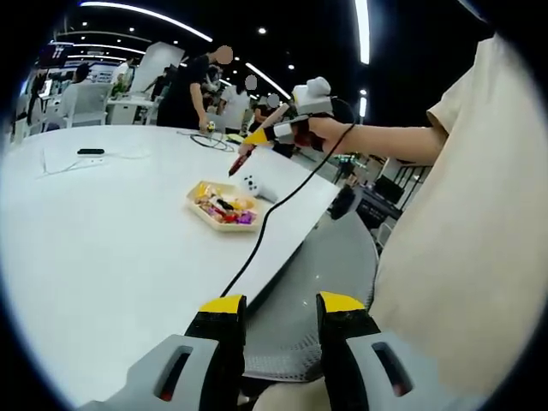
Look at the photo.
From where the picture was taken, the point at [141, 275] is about 7.8 inches away.
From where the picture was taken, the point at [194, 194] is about 16.7 inches away.
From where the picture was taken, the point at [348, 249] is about 14.0 inches away.
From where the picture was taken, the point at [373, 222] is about 104.3 inches away.
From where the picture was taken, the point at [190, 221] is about 14.2 inches away.
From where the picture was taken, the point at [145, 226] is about 10.9 inches away.
